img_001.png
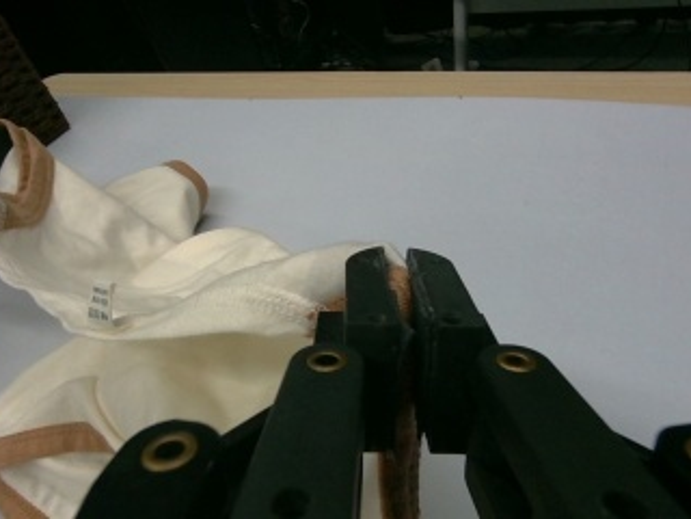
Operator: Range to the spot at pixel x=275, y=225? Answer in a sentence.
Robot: The distance from the camera to the spot at pixel x=275, y=225 comes out to 12.1 in.
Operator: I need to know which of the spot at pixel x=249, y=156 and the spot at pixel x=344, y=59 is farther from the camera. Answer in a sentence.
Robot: For the spot at pixel x=249, y=156 versus the spot at pixel x=344, y=59, the deeper object is the spot at pixel x=344, y=59.
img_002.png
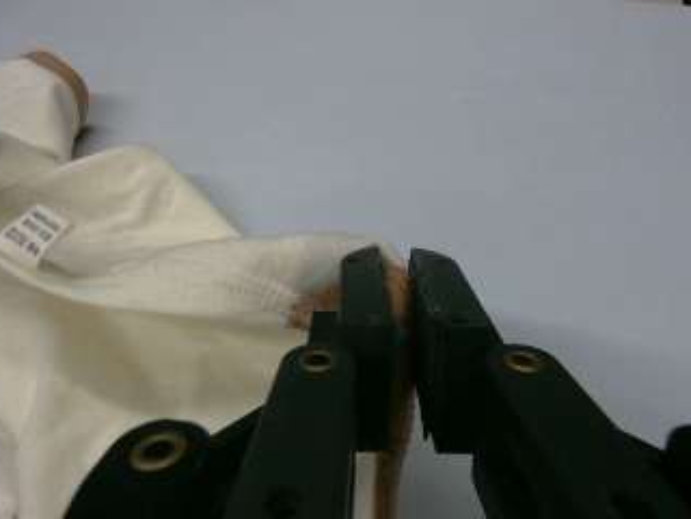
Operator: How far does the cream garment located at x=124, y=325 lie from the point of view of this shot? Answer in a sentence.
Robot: The depth at the cream garment located at x=124, y=325 is 6.5 in.
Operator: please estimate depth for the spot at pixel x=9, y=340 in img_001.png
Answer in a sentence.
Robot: The spot at pixel x=9, y=340 in img_001.png lies at roughly 11.0 in from the camera.
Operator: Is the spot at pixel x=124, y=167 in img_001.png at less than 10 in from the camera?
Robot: no
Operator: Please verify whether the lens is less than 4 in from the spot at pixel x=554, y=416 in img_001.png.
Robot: yes
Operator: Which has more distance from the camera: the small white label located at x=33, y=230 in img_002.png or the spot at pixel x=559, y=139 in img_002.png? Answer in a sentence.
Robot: Measured from the camera, the farther of the spot at pixel x=559, y=139 in img_002.png and the small white label located at x=33, y=230 in img_002.png is the spot at pixel x=559, y=139 in img_002.png.
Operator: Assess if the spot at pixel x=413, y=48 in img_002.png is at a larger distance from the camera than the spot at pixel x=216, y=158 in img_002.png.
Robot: yes
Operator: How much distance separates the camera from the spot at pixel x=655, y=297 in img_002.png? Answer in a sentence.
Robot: The spot at pixel x=655, y=297 in img_002.png appears at a camera distance of 6.7 in.
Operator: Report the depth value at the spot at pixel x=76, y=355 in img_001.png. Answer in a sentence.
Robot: The distance between the lens and the spot at pixel x=76, y=355 in img_001.png is 8.9 in.
